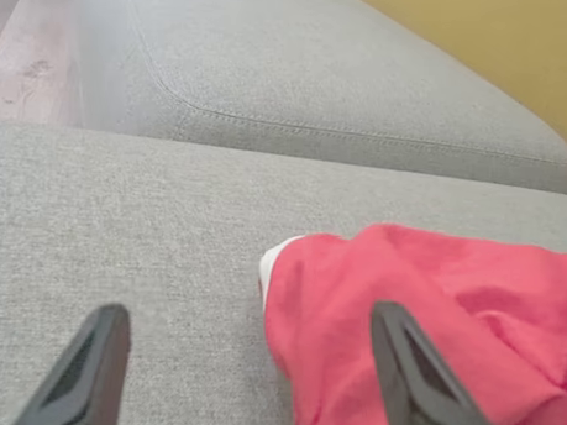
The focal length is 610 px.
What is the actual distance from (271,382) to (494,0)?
1029 mm

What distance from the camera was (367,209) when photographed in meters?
0.35

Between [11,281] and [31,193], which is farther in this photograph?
[31,193]

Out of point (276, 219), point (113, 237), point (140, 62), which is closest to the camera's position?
point (113, 237)

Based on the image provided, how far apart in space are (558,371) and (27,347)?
0.16m

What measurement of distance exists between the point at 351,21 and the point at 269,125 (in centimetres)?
41.3

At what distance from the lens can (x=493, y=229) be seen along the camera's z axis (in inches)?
14.61

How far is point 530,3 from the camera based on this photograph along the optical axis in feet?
3.25

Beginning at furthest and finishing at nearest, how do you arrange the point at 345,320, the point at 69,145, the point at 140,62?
the point at 140,62 > the point at 69,145 > the point at 345,320

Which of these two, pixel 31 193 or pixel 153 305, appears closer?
pixel 153 305

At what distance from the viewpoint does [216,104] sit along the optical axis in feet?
1.91

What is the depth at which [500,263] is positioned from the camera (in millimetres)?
217

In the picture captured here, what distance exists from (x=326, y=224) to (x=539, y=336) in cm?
14.7

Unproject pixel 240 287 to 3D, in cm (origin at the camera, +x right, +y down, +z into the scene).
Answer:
(-1.8, 3.1, 24.5)

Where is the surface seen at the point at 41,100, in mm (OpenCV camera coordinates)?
(-524, -242, 1303)

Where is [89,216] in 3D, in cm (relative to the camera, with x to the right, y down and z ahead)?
(-8.6, 0.2, 26.3)

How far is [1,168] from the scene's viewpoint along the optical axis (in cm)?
28.7

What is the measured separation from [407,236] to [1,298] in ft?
0.48

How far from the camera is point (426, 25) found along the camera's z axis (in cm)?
126.6

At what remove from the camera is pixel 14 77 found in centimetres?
136.9

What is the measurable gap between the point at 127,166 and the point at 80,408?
0.26 m

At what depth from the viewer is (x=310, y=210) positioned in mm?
329

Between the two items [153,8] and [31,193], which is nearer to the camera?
[31,193]
